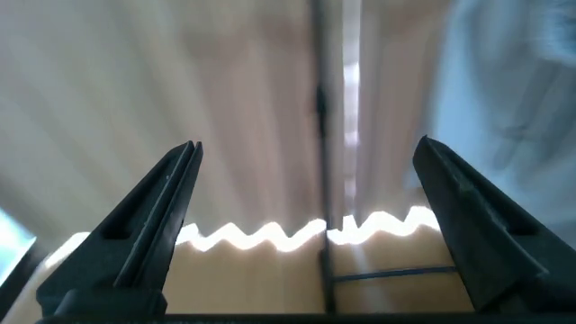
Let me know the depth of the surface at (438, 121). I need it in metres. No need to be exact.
0.62
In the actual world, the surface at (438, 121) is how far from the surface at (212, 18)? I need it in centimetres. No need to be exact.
53
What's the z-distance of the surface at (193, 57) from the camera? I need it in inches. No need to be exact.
27
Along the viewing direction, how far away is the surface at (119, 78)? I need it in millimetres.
718
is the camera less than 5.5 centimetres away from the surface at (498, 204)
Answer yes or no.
No
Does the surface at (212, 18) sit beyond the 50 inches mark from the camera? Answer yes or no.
No
